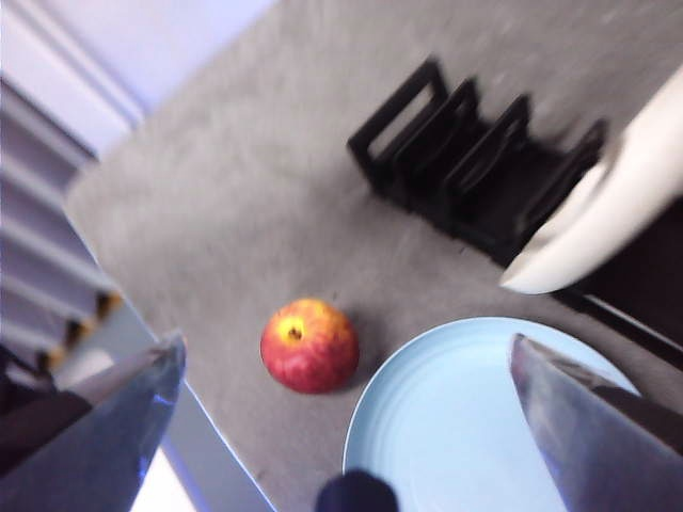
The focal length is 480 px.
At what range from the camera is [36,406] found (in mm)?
88

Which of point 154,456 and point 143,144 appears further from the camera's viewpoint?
point 143,144

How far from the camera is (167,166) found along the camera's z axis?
2.116 feet

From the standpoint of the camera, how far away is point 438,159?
442 mm

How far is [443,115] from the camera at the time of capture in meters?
0.412

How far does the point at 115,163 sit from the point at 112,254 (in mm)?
174

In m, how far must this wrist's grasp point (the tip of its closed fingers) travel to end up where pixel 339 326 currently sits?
0.240

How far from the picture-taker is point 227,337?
1.518 ft

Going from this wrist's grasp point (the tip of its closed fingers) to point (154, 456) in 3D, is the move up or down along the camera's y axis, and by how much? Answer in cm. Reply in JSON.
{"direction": "down", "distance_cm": 2.1}

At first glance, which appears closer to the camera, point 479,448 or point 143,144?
point 479,448

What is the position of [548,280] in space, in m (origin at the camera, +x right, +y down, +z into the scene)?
(0.104, 0.013, 0.254)

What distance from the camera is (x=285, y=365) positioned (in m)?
0.361

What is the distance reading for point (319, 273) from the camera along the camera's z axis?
460mm

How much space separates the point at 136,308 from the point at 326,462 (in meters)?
0.289

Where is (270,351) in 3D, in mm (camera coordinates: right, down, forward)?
(-61, 75, 370)

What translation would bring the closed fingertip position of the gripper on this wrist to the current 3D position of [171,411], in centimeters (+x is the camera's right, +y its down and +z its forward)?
(-4.5, 1.3, -1.3)

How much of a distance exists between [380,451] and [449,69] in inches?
15.95

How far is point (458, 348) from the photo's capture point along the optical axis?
14.22 inches

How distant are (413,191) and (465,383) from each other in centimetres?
17.6

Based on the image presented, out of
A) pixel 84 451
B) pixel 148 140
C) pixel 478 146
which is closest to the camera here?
pixel 84 451

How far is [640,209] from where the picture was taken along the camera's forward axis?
0.217 meters

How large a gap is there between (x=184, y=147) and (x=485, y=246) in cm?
44.5

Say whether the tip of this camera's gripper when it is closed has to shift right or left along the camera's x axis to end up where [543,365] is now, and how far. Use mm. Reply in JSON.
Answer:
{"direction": "right", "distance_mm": 46}

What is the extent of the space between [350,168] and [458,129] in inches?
4.92

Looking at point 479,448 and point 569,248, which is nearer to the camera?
point 569,248

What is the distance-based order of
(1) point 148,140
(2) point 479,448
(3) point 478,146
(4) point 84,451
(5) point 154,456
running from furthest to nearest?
(1) point 148,140
(3) point 478,146
(2) point 479,448
(5) point 154,456
(4) point 84,451

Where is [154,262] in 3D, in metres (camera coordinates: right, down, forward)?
(-0.226, 0.010, 0.557)
